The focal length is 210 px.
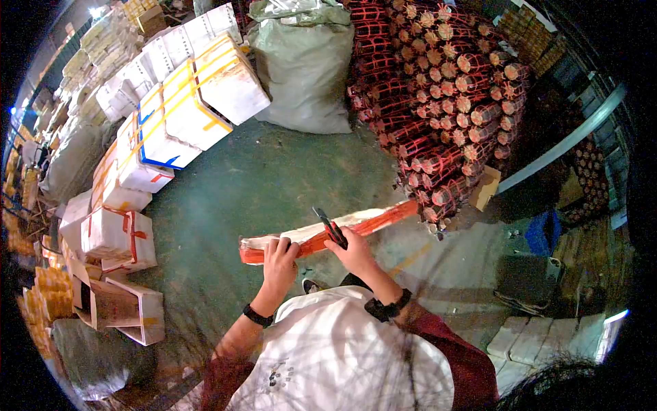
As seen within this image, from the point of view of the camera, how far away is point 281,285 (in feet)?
1.405

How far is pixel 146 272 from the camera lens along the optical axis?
1.303m

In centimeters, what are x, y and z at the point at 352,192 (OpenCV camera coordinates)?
(24.8, -7.8, 174.3)

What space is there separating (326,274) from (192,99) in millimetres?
1550

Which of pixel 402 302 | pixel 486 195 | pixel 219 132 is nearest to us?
pixel 402 302

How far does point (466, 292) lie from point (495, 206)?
89.8 centimetres

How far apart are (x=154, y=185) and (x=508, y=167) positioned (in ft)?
10.884

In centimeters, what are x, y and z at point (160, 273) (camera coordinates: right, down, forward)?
(-134.5, 59.6, 128.5)

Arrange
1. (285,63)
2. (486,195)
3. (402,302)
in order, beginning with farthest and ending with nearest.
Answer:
(486,195) → (285,63) → (402,302)

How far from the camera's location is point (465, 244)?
161.6 cm

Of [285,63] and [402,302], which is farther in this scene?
[285,63]

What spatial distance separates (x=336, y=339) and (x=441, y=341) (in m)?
0.229

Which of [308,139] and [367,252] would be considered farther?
[308,139]

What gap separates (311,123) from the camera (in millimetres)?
1744

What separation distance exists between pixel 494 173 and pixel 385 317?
78.16 inches

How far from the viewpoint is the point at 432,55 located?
119.5 cm

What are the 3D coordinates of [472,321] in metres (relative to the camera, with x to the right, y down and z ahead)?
(1.376, 1.092, 1.317)

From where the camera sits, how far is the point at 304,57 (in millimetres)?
1150

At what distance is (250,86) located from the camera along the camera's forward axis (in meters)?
1.130

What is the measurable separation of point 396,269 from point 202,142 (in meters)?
1.815

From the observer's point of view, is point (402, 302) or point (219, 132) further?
point (219, 132)

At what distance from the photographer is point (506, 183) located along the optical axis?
1.487 meters

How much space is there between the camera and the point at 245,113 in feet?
4.379
